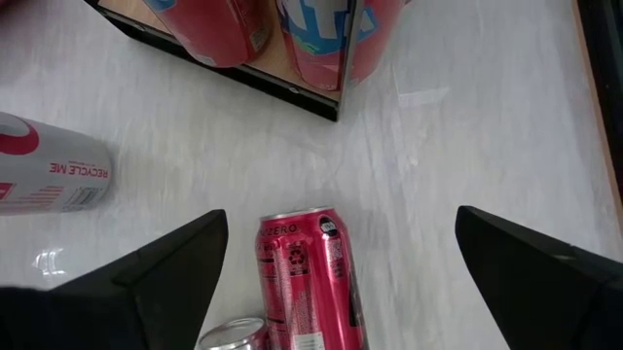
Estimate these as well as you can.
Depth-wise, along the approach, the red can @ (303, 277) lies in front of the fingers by 6cm.
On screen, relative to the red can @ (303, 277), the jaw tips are higher.
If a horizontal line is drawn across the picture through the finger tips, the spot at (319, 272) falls below it.
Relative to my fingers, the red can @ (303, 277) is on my left.
